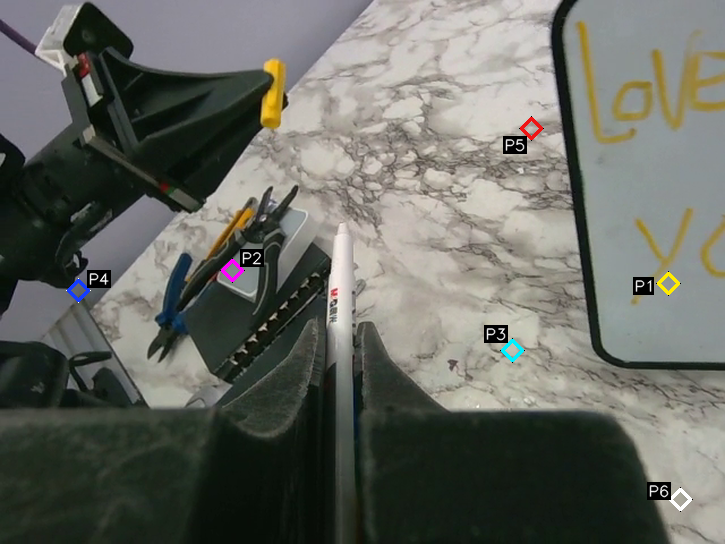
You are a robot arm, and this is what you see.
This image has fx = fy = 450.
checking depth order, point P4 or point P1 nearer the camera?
point P1
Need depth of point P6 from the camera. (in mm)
235 millimeters
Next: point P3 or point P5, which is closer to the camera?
point P3
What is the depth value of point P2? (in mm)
448 millimeters
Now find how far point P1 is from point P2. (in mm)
365 millimeters
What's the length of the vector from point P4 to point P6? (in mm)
741 millimeters
